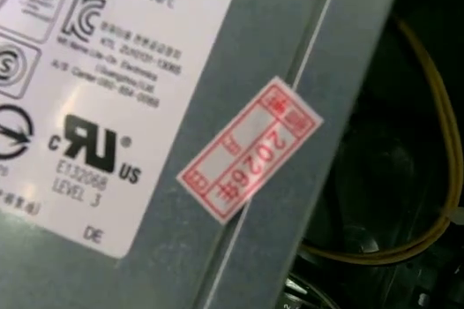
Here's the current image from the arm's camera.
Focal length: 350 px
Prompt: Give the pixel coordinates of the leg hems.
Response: I can't see the leg hems here.

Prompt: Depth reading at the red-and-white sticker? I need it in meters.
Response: 0.036 m.

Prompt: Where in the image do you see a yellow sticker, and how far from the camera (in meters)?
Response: This photo doesn't show any yellow sticker.

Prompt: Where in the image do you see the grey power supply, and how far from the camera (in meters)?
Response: (40,284), 0.035 m

